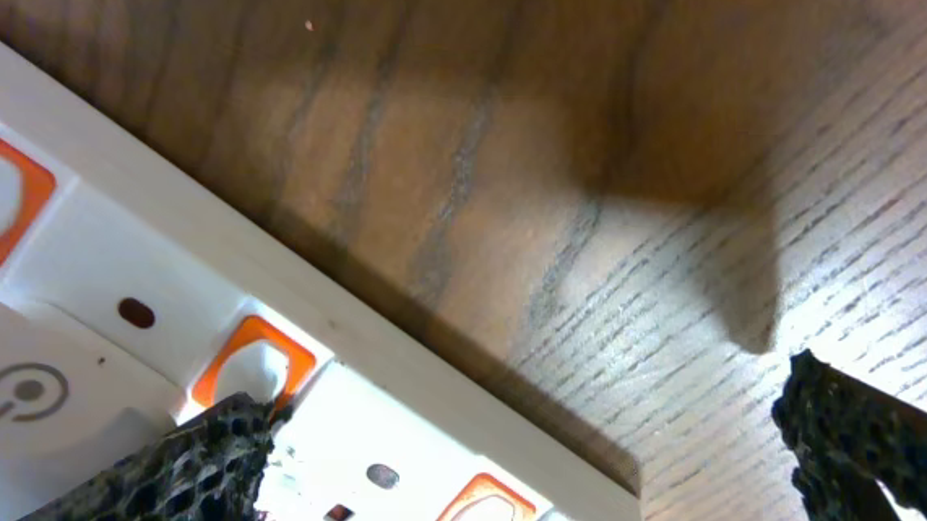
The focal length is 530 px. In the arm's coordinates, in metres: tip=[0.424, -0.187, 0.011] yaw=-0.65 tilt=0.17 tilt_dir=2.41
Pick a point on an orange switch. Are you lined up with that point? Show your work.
Orange switch: at (36, 190)
Going straight down, the gripper lands at: (513, 357)
Error right in the image ≈ -0.079 m
Error up in the image ≈ 0.040 m
Image right, in the arm's axes = (cos(yaw), sin(yaw)) = (cos(-0.65), sin(-0.65)) = (0.796, -0.605)
Image up, in the arm's axes = (-sin(yaw), cos(yaw)) = (0.605, 0.796)
Move = error right × image right + error up × image up = -0.079 × (0.796, -0.605) + 0.040 × (0.605, 0.796) = (-0.039, 0.080) m
Goal = tip + move = (0.424, -0.187) + (-0.039, 0.080) = (0.385, -0.107) m
Distance to move = √((-0.039)² + 0.080²) = 0.089 m
Lined up (within 0.02 m)? 0.089 ≥ 0.02, so no
